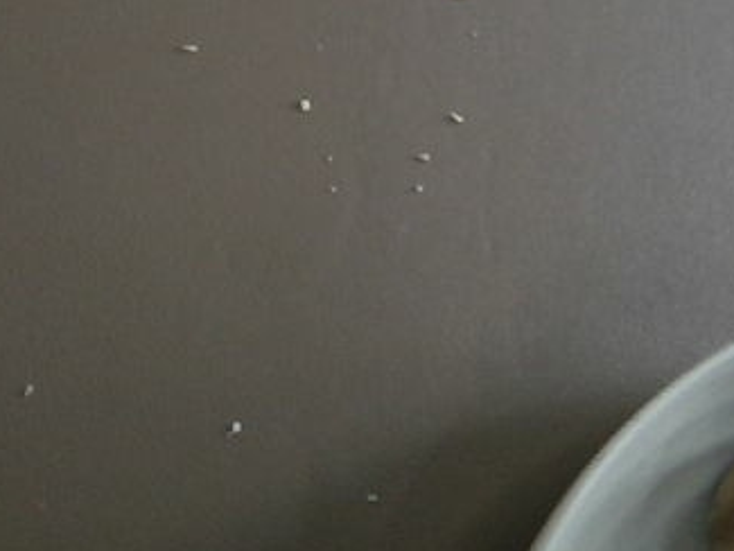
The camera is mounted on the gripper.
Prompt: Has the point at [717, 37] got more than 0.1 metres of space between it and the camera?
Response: yes

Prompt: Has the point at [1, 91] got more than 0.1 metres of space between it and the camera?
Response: yes

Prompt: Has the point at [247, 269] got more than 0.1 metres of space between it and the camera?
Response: yes

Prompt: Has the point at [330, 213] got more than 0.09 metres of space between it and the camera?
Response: yes

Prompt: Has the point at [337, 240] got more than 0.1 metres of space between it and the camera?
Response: yes

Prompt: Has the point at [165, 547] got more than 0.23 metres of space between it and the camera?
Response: no

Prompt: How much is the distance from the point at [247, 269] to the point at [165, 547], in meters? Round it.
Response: 0.05

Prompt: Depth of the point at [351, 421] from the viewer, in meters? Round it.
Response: 0.19

